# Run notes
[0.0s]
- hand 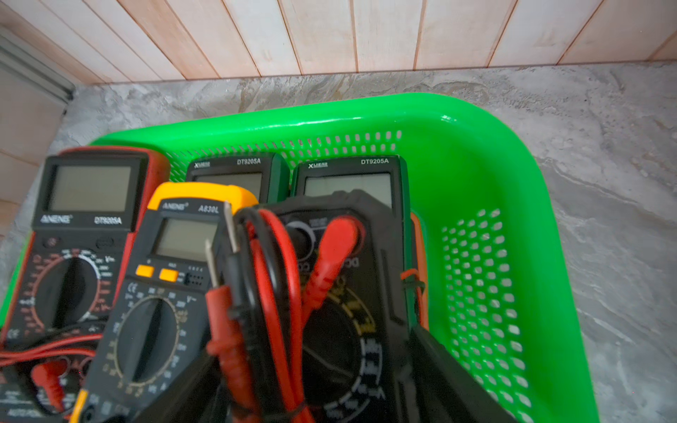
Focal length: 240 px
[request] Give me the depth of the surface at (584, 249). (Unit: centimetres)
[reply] Approximately 19 cm
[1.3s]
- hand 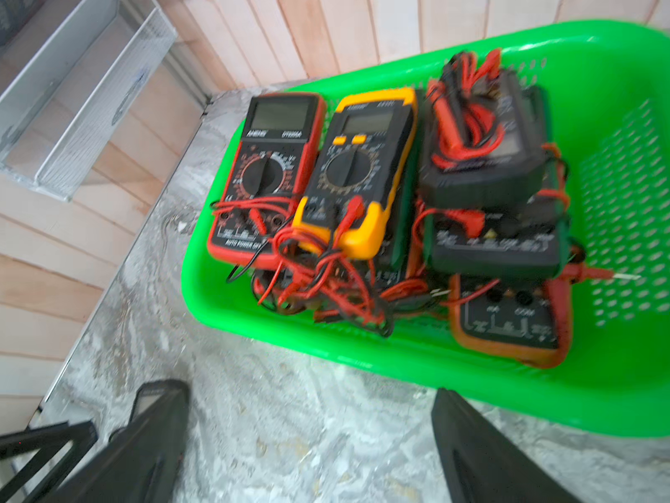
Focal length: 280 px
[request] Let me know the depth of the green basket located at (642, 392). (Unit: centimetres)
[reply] Approximately 15 cm
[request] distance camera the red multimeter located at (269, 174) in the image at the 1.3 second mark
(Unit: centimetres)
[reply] Approximately 28 cm
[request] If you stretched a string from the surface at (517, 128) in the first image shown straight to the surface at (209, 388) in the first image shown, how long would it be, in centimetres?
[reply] Approximately 30 cm
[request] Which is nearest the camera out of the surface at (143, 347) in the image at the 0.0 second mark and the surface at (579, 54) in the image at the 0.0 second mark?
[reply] The surface at (143, 347) in the image at the 0.0 second mark
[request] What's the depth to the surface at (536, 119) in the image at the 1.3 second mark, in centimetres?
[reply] Approximately 23 cm
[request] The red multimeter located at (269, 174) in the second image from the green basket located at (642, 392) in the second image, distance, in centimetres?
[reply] Approximately 28 cm
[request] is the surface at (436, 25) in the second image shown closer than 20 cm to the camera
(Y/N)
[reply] N
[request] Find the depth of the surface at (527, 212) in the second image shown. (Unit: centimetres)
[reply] Approximately 19 cm
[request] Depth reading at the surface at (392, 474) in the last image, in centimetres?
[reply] Approximately 24 cm
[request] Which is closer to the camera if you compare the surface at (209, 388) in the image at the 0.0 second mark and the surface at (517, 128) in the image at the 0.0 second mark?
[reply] The surface at (209, 388) in the image at the 0.0 second mark
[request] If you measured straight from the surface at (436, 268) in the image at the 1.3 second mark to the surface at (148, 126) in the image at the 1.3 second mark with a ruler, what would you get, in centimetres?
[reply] Approximately 62 cm
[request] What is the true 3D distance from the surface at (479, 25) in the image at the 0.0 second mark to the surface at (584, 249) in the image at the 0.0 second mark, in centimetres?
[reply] Approximately 21 cm
